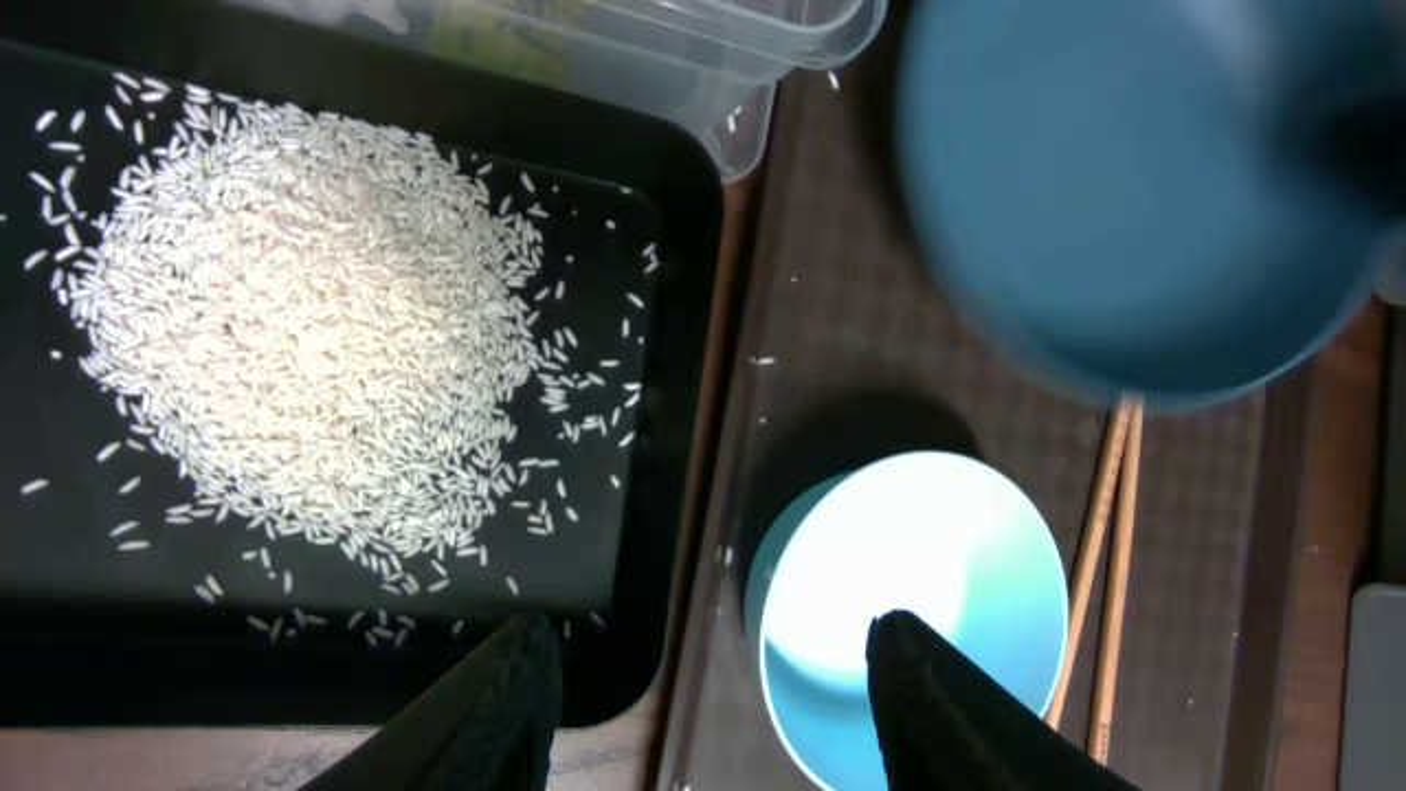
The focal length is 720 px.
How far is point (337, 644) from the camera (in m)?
0.23
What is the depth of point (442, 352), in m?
0.24
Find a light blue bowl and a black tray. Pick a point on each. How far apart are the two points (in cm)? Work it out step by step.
Light blue bowl: pixel (914, 537), depth ≈ 28.4 cm
Black tray: pixel (128, 655), depth ≈ 20.8 cm
Difference across the image ≈ 25.4 cm
Depth difference = 28.4 − 20.8 = 7.6 cm
Distance = √(difference across the image² + depth difference²) = √(25.4² + 7.6²) = 26.5 cm
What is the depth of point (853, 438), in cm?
28.4
